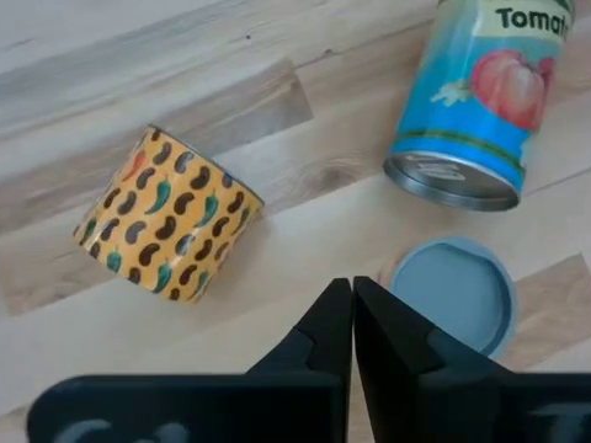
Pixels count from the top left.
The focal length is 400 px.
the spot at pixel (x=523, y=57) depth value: 6.7 in
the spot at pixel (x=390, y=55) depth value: 9.4 in
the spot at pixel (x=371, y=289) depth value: 3.7 in
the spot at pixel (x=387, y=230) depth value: 8.8 in
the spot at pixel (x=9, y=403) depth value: 8.2 in
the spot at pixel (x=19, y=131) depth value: 8.9 in
